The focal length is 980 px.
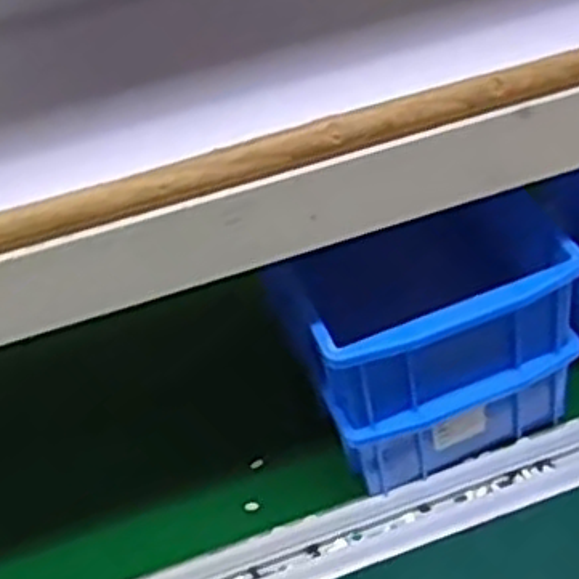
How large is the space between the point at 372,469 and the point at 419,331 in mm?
96

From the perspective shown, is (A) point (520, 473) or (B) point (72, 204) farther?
(A) point (520, 473)

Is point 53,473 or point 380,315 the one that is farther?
point 53,473

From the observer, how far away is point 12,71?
62.7 centimetres

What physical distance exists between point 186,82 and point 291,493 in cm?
25.7

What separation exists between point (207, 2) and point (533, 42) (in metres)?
0.235

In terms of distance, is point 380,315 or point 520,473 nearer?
point 520,473

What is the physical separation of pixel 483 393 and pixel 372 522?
0.092 metres

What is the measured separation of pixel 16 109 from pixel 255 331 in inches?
7.79

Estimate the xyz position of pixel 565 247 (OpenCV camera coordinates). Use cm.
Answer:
(13.1, -2.0, 45.8)

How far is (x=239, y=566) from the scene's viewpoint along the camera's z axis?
507 millimetres

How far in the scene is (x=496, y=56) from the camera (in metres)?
0.460

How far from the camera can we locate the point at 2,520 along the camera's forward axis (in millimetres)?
646

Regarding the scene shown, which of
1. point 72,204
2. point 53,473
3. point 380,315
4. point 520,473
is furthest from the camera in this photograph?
point 53,473

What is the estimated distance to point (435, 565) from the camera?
475mm

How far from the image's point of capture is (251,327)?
2.190 feet

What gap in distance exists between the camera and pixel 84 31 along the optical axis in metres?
0.627

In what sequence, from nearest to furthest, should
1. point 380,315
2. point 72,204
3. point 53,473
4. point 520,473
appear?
point 72,204
point 520,473
point 380,315
point 53,473

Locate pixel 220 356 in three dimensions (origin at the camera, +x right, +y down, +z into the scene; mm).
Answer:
(-45, 46, 672)

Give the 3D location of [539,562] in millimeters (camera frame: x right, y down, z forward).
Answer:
(124, 135, 467)

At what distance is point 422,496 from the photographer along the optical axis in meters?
0.518

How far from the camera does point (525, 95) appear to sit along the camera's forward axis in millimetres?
388
